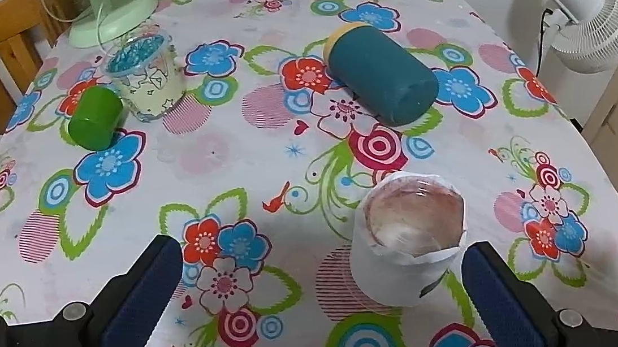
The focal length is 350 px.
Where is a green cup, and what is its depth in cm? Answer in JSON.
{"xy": [94, 118], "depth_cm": 28.4}
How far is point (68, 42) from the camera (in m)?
0.479
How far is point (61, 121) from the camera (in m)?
0.346
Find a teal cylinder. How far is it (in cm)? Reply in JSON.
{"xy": [381, 75], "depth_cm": 30.1}
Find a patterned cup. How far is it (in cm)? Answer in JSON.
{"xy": [148, 78], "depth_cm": 29.9}
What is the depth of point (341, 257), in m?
0.239
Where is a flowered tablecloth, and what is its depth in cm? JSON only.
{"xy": [214, 177], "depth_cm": 28.9}
